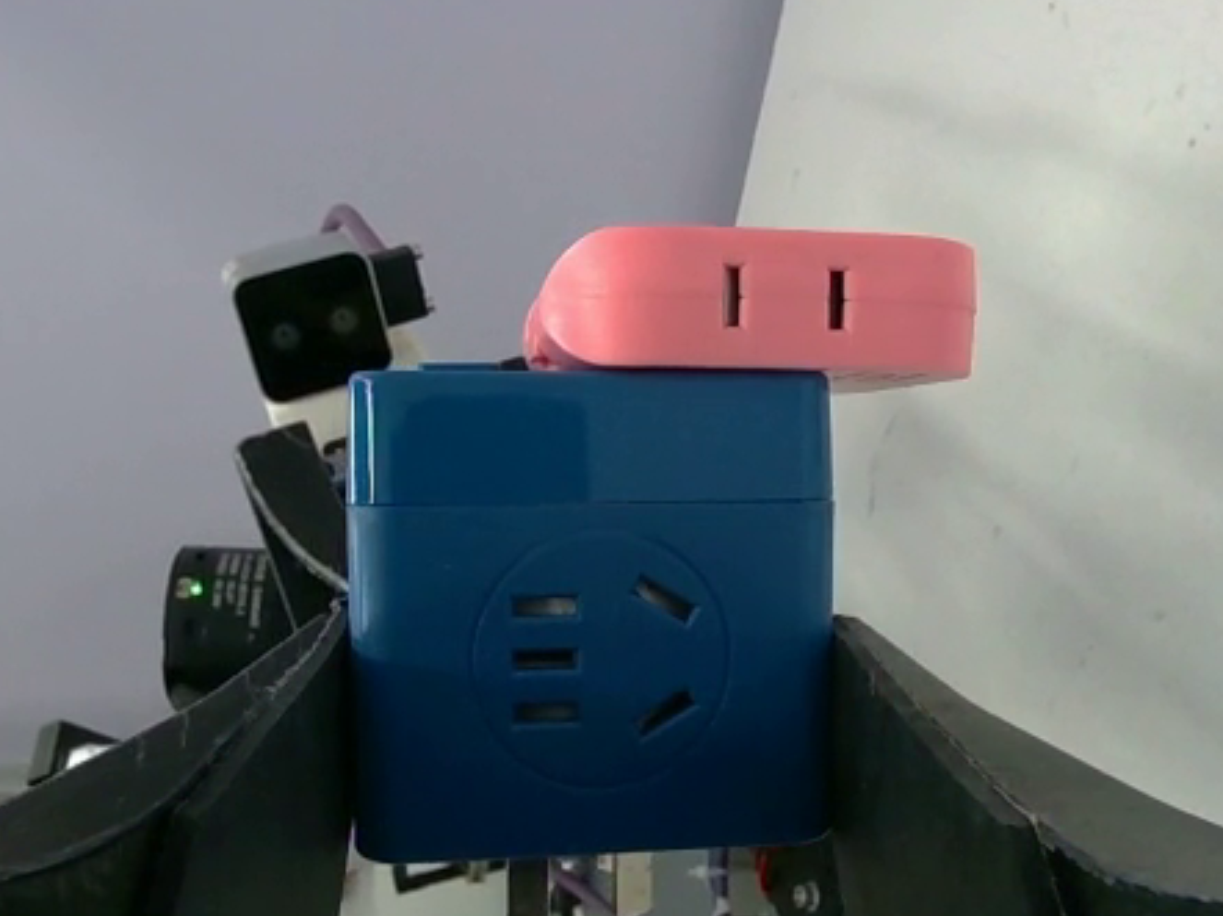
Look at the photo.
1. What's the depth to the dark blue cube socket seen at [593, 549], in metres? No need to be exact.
0.13 m
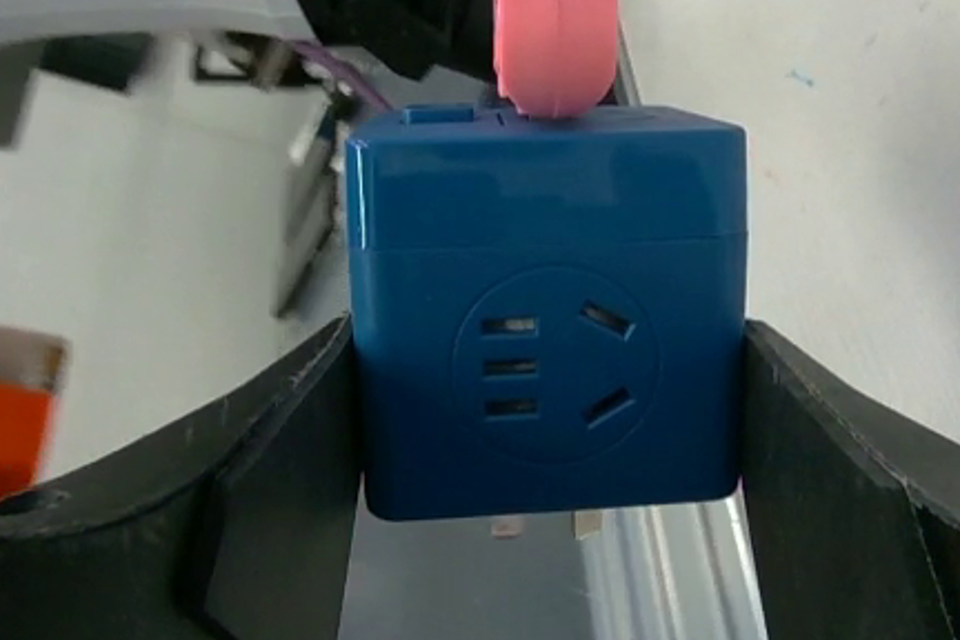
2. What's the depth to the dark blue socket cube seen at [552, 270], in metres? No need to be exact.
0.13 m
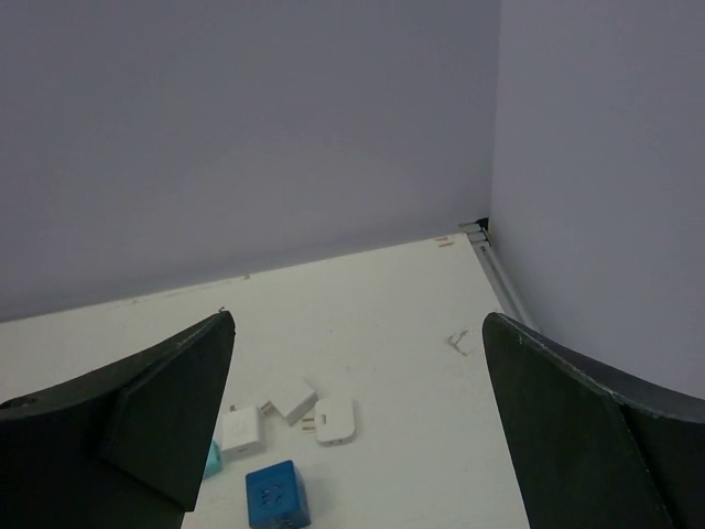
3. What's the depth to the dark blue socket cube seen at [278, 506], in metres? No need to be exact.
0.48 m
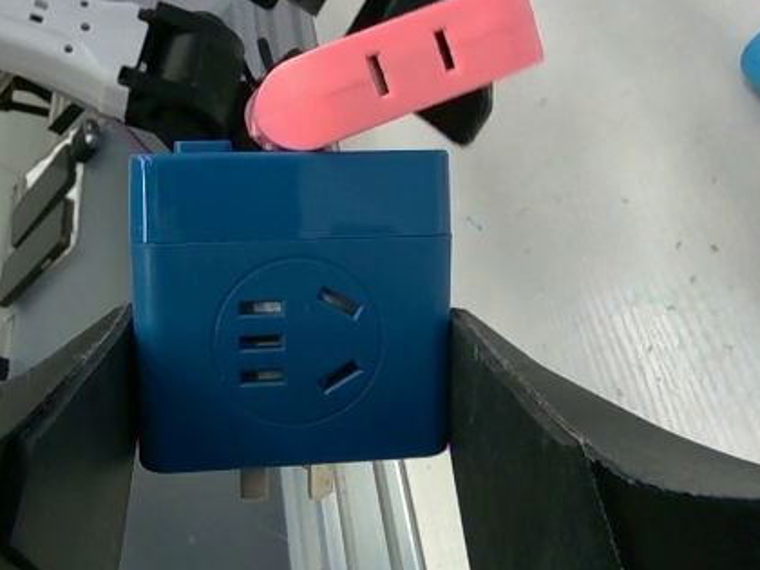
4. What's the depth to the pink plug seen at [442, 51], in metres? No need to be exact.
0.12 m
